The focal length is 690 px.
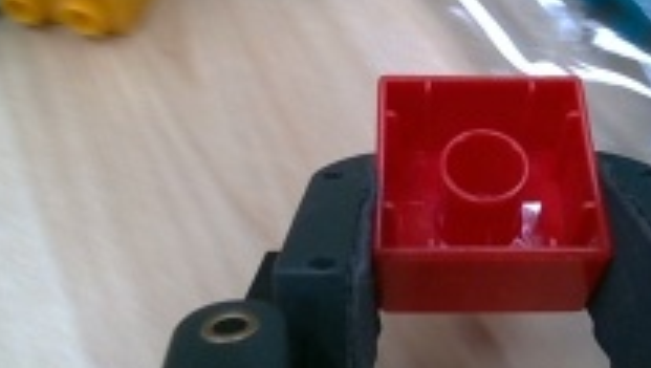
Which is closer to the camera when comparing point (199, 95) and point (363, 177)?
point (363, 177)

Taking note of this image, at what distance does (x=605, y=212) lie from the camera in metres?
0.085

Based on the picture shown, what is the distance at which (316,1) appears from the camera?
0.575 ft

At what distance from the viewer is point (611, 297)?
0.271 ft

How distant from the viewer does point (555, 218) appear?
0.313ft

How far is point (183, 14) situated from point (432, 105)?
96 millimetres

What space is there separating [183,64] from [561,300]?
0.110m

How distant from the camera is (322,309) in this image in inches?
2.82

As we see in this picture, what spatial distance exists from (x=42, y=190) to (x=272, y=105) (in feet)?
0.165

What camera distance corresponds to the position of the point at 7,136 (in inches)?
6.26

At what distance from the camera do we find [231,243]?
0.141m

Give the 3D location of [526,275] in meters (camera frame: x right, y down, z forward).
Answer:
(0.026, 0.012, 0.085)

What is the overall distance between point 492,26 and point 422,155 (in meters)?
0.074

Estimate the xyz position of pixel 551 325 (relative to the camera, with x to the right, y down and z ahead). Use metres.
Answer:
(0.043, 0.027, 0.126)

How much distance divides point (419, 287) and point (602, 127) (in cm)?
8.2

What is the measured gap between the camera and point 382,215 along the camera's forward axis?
0.090m

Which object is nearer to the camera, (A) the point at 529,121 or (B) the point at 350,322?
(B) the point at 350,322

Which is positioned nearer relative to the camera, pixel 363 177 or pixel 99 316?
pixel 363 177

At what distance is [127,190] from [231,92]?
32 millimetres

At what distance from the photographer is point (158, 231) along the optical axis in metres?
0.144

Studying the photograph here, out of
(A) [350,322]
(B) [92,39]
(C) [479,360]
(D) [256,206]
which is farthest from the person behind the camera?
(B) [92,39]

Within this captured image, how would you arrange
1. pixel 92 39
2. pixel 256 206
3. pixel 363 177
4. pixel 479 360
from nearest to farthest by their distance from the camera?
pixel 363 177, pixel 479 360, pixel 256 206, pixel 92 39

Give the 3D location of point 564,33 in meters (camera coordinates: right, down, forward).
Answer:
(0.060, -0.038, 0.164)
